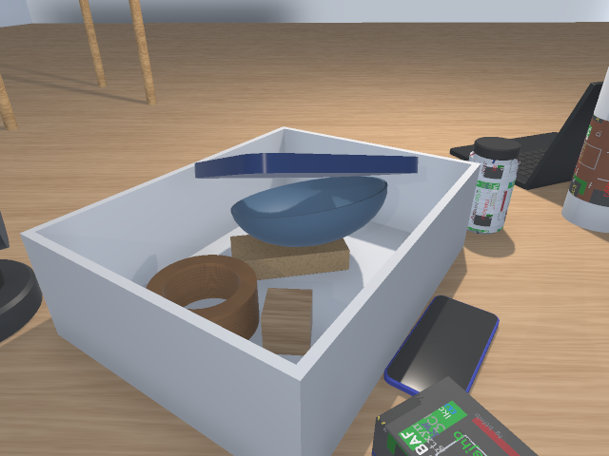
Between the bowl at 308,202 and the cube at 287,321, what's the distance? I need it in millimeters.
241 mm

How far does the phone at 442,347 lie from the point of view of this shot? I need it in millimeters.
410 mm

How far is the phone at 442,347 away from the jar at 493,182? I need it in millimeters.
265 mm

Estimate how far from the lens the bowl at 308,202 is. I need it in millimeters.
597 mm

